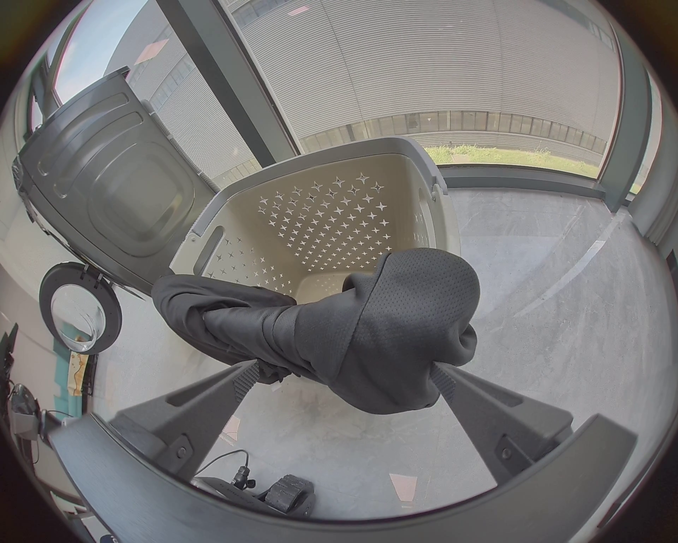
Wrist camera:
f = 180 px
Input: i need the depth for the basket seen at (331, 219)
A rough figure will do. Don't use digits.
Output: Thirty-five centimetres
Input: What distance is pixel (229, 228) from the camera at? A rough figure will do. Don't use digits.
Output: Thirty-three centimetres
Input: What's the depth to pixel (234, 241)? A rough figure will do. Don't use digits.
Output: Thirty-five centimetres
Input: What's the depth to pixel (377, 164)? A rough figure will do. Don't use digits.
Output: Twenty-four centimetres
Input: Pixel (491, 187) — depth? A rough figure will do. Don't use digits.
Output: Fifty-three centimetres
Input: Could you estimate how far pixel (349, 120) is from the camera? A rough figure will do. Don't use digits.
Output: Fifty-one centimetres
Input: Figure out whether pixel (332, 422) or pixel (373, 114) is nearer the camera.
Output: Pixel (332, 422)
